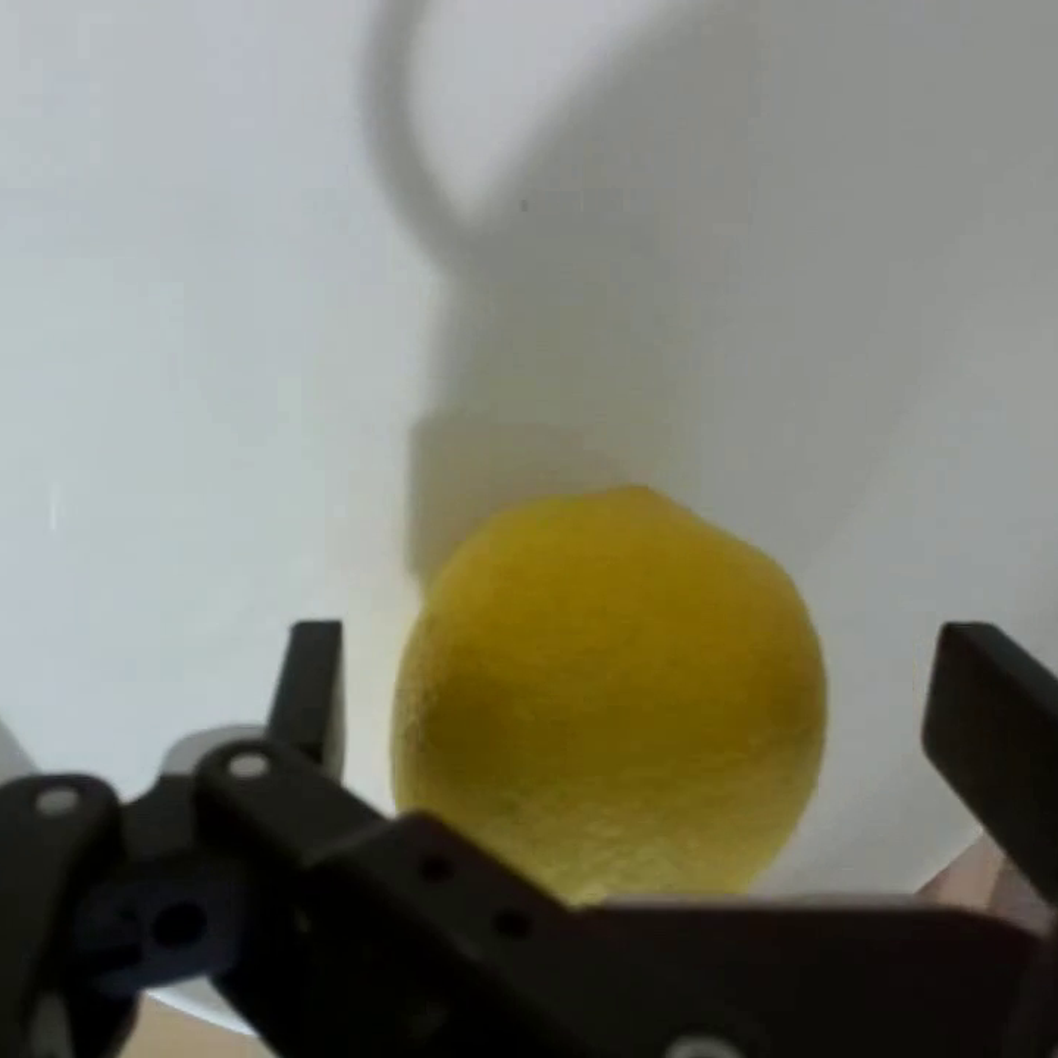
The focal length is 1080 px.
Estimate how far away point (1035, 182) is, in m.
0.192
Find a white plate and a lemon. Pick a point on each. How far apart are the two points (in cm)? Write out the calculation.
White plate: at (237, 281), depth ≈ 16.7 cm
Lemon: at (609, 681), depth ≈ 14.9 cm
Gap across the image ≈ 8.1 cm
Depth gap = 16.7 - 14.9 = 1.8 cm
Straight-line distance = sqrt(gap across the image^2 + depth gap^2) = sqrt(8.1^2 + 1.8^2) = 8.3 cm
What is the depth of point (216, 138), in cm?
15.8
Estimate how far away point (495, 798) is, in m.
0.152
